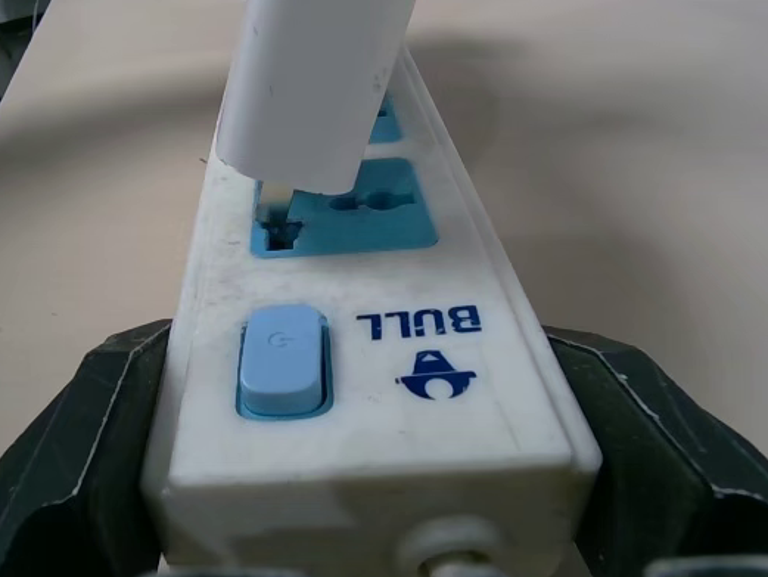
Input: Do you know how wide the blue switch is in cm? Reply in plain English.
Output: 1.0 cm or so.
